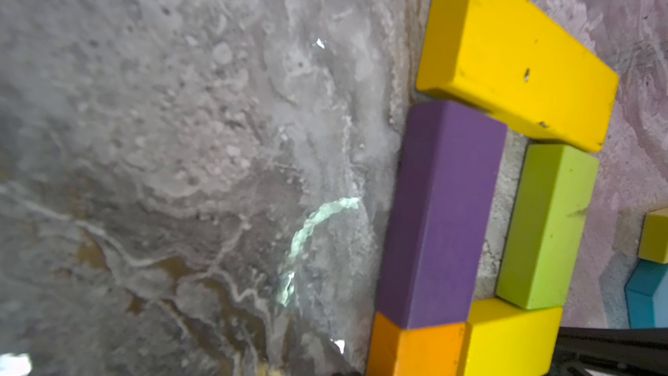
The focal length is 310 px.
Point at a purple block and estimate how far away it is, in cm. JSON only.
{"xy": [454, 140], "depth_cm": 8.3}
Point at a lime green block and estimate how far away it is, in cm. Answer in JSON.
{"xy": [559, 172], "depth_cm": 11.3}
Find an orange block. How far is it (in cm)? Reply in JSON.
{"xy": [411, 357], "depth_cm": 9.2}
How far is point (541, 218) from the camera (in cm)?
11.7
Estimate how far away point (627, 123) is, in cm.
16.5
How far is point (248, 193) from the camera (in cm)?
7.3
